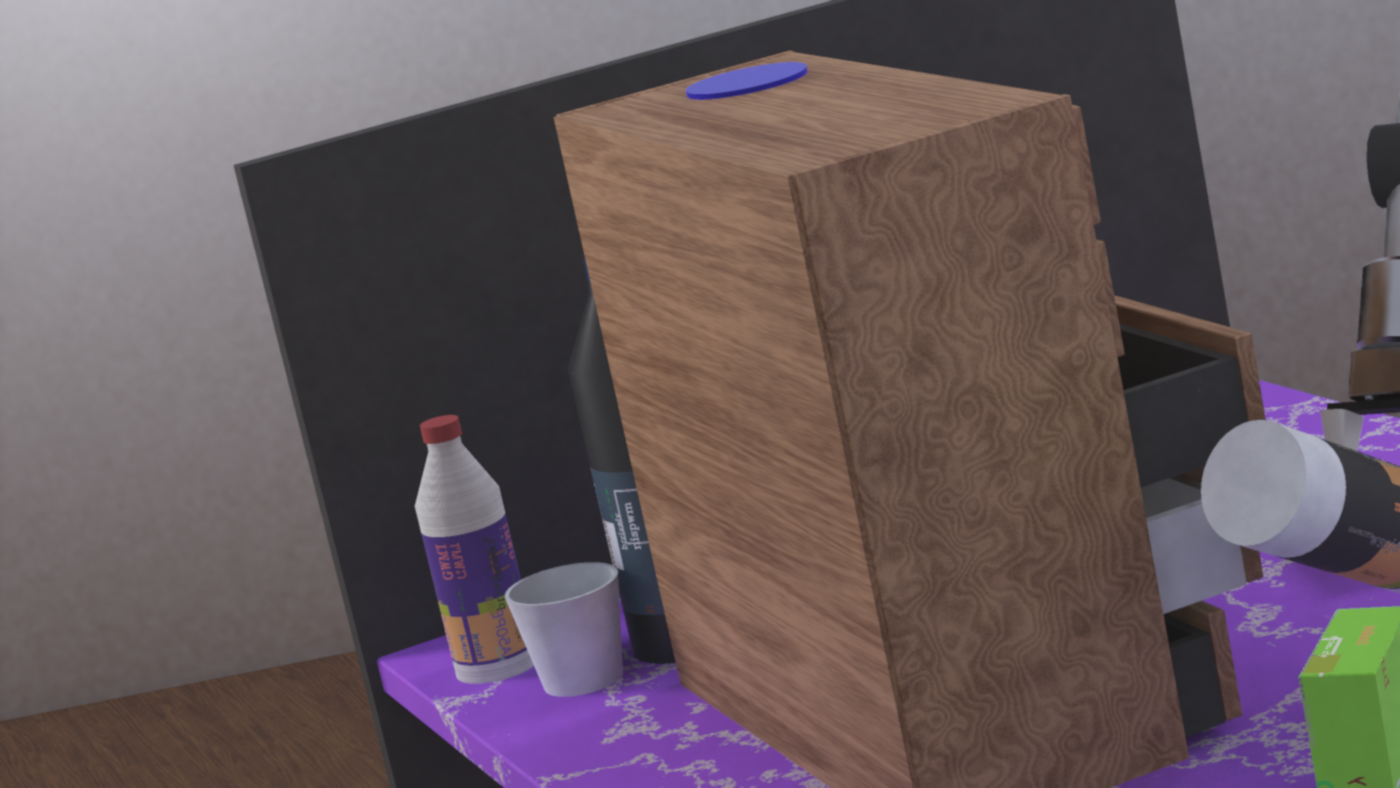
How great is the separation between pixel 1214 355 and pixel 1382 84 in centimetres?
324.9

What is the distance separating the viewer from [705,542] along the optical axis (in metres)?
2.131

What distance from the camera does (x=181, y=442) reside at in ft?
17.167

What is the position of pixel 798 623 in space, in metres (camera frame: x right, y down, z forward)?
(0.064, 0.149, 2.000)

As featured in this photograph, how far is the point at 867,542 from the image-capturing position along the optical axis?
72.90 inches

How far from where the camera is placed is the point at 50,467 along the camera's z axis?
206.50 inches

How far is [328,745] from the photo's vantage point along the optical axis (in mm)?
4899

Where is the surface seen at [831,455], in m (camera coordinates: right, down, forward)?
(0.079, 0.037, 1.856)

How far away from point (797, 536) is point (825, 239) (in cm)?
23.6

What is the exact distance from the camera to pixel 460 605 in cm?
236.1

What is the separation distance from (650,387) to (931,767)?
0.389 meters

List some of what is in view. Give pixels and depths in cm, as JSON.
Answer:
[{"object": "bottle", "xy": [469, 557], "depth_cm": 234.8}]

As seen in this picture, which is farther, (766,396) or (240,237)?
(240,237)

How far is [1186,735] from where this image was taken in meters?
1.972

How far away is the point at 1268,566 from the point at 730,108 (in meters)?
0.551

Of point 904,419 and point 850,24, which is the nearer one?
point 904,419

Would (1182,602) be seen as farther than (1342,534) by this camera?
Yes

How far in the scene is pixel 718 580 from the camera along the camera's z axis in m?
2.128
